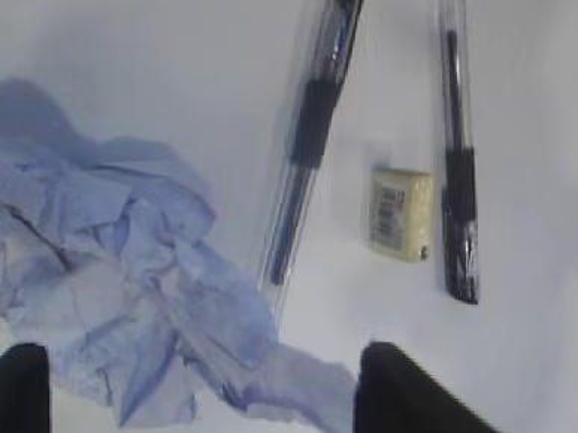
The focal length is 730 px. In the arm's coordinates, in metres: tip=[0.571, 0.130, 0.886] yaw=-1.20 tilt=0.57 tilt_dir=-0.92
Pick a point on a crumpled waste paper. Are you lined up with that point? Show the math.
Crumpled waste paper: pixel (88, 256)
Going straight down, the gripper lands at: (40, 268)
Offset right in the image ~ 0.012 m
Offset up in the image ~ 0.003 m
Image right, in the arm's axes = (cos(yaw), sin(yaw)) = (cos(-1.20), sin(-1.20)) = (0.362, -0.932)
Image up, in the arm's axes = (-sin(yaw), cos(yaw)) = (0.932, 0.362)
Move = offset right * image right + offset up * image up = 0.012 * (0.362, -0.932) + 0.003 * (0.932, 0.362) = (0.007, -0.010) m
New position = tip + move = (0.571, 0.130) + (0.007, -0.010) = (0.578, 0.120) m
Length of the move = sqrt(0.007**2 + (-0.010)**2) = 0.012 m
Lined up (within 0.02 m)? 0.012 < 0.02, so yes
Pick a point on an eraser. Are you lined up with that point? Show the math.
Eraser: pixel (399, 212)
Going straight down, the gripper lands at: (40, 268)
Offset right in the image ~ 0.140 m
Offset up in the image ~ -0.004 m
Image right, in the arm's axes = (cos(yaw), sin(yaw)) = (cos(-1.20), sin(-1.20)) = (0.362, -0.932)
Image up, in the arm's axes = (-sin(yaw), cos(yaw)) = (0.932, 0.362)
Move = offset right * image right + offset up * image up = 0.140 * (0.362, -0.932) + (-0.004) * (0.932, 0.362) = (0.047, -0.132) m
New position = tip + move = (0.571, 0.130) + (0.047, -0.132) = (0.618, -0.002) m
Length of the move = sqrt(0.047**2 + (-0.132)**2) = 0.140 m
Lined up (within 0.02 m)? 0.140 >= 0.02, so no
